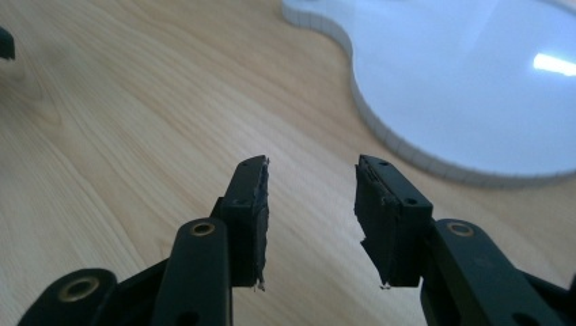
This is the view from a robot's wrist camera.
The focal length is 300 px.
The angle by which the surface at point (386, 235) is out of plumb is 12°.
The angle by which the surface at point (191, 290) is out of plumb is 50°.
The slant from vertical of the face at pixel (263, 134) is 90°.
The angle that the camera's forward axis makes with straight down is 30°.
